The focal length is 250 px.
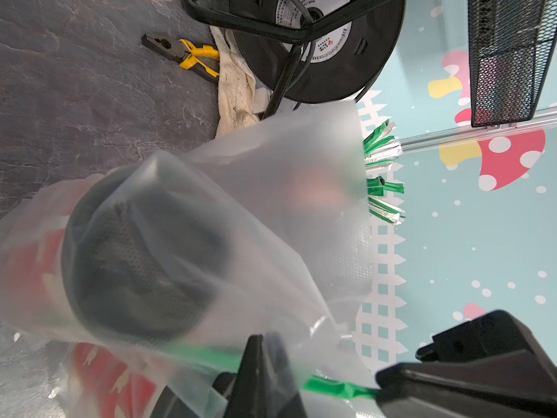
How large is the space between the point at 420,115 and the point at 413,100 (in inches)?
2.72

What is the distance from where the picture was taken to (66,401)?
0.215 metres

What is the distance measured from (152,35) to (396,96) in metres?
0.632

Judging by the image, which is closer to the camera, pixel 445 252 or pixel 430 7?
pixel 430 7

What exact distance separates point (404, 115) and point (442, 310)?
0.533 m

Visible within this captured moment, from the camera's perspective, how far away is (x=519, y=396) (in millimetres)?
108

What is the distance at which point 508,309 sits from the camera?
659mm

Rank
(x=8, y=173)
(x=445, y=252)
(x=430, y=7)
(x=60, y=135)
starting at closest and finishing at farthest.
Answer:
1. (x=8, y=173)
2. (x=60, y=135)
3. (x=430, y=7)
4. (x=445, y=252)

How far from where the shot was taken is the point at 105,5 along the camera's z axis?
0.870 feet

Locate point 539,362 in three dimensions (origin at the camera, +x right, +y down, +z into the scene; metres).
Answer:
(0.125, 0.069, 0.129)

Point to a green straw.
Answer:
(332, 387)

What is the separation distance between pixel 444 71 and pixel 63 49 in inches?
28.76

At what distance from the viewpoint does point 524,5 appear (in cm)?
44.3

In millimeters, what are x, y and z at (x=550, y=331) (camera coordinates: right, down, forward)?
(615, 261, 613)

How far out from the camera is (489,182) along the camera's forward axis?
74.7 centimetres

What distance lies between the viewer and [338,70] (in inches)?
15.26

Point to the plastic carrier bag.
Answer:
(289, 165)

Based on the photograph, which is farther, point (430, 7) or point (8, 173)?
point (430, 7)

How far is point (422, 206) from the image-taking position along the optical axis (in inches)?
32.50
